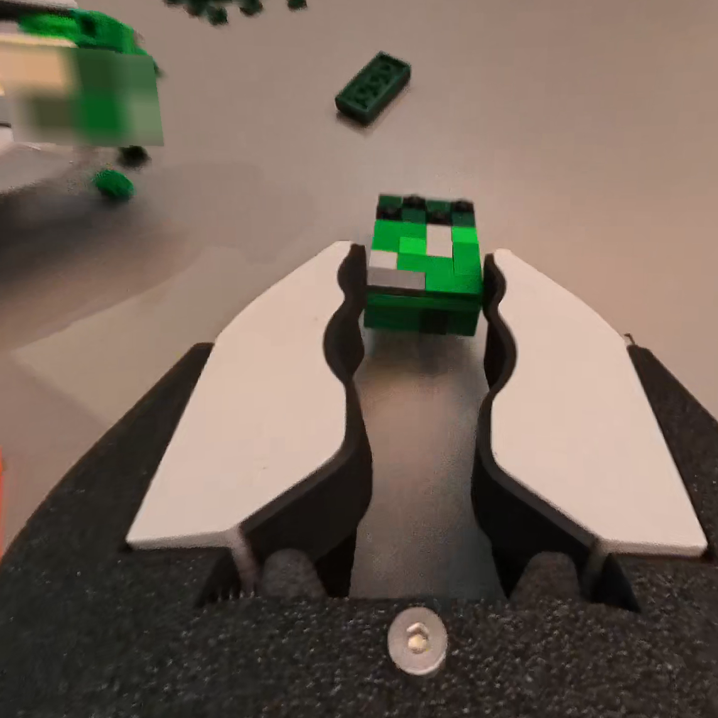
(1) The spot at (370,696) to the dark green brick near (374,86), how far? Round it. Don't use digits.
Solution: Twenty centimetres.
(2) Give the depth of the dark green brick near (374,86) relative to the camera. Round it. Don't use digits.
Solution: Nineteen centimetres.
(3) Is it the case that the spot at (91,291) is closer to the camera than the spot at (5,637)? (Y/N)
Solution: N.
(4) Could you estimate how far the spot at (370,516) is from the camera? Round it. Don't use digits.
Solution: Fifteen centimetres.
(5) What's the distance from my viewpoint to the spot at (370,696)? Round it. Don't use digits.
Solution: Five centimetres.
